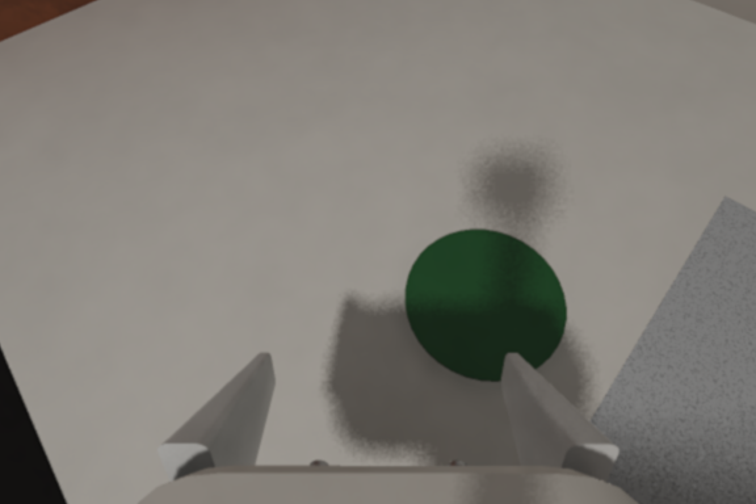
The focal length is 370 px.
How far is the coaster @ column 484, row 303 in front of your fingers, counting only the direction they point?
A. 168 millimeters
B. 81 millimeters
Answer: B
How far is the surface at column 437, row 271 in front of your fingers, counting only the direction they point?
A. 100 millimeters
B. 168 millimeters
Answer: A
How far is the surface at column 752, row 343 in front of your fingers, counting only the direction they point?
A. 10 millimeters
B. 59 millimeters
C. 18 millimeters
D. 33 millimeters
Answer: B
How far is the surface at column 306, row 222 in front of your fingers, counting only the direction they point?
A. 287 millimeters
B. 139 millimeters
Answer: B
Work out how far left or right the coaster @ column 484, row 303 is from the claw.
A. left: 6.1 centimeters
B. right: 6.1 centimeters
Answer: B
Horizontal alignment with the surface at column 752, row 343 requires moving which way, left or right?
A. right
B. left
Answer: A
